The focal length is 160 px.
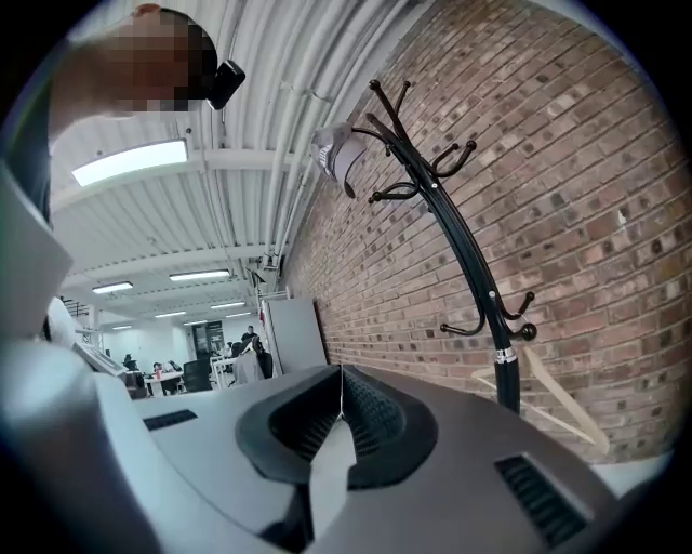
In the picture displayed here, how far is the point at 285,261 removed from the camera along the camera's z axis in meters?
3.289

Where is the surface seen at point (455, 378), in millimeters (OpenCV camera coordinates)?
(492, 437, 580)

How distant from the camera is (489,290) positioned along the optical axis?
253 millimetres

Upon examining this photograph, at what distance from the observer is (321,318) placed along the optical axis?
1872 millimetres

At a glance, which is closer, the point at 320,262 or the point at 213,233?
the point at 320,262

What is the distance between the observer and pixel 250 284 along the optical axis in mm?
3854

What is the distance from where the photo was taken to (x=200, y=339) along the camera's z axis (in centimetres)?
333.8

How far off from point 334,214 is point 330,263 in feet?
1.460

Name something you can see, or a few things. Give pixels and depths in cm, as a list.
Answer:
- cap (334, 153): 33.1 cm

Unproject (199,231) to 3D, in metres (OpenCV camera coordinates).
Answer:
(-2.383, -0.801, 2.101)

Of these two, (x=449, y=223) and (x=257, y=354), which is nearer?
(x=449, y=223)

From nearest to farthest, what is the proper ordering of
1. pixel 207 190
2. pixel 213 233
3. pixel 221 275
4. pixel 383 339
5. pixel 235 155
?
pixel 383 339
pixel 235 155
pixel 207 190
pixel 213 233
pixel 221 275

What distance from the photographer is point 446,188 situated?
21.88 inches

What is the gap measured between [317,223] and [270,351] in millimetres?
1422

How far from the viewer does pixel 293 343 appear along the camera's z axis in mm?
1615

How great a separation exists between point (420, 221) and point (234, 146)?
1883 mm

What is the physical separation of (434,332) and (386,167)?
90.6 cm

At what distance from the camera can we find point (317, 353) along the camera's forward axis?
1.705 m
